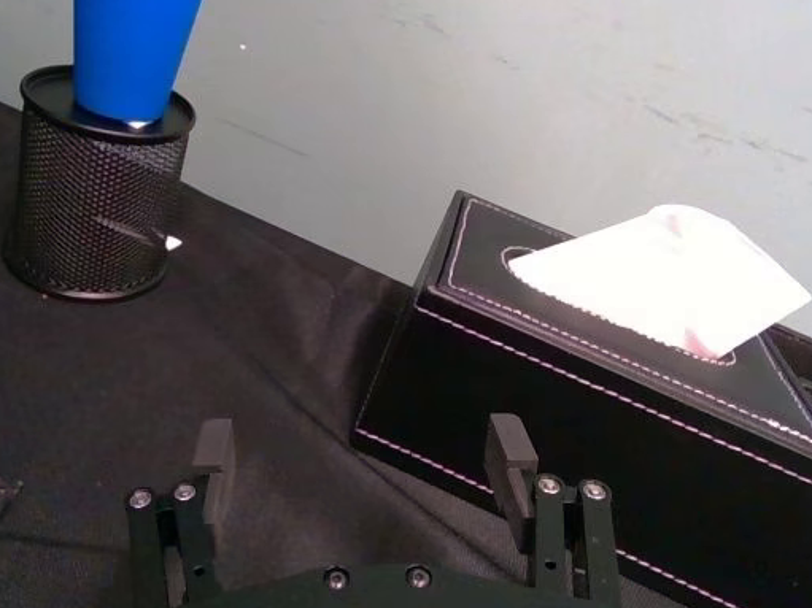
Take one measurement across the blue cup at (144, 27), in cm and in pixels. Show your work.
Actual size ≈ 4.9 cm
Edges: (76, 6), (186, 41)
Size in the image = √((186 - 76)² + (41 - 6)²) = 115 px
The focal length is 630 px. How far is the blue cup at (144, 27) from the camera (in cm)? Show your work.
Depth = focal length · actual size / size in the image = 630 · 4.9 / 115 = 26.8 cm
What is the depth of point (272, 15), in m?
0.67
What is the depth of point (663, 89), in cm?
56.9
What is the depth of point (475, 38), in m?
0.61
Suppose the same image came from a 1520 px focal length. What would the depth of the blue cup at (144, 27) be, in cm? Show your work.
Depth = focal length · actual size / size in the image = 1520 · 4.9 / 115 = 64.8 cm
